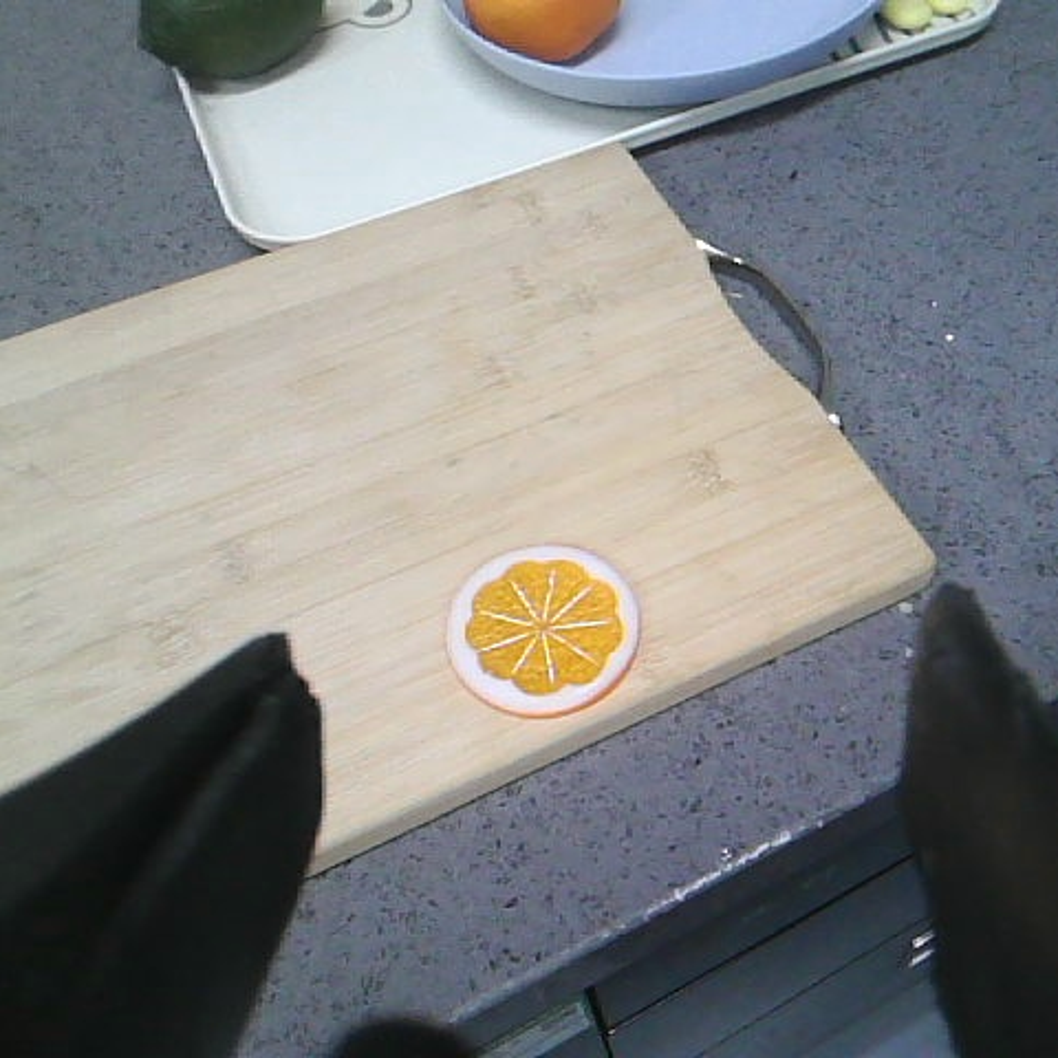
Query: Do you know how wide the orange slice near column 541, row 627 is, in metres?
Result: 0.057
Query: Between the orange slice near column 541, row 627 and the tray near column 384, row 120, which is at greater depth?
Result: tray
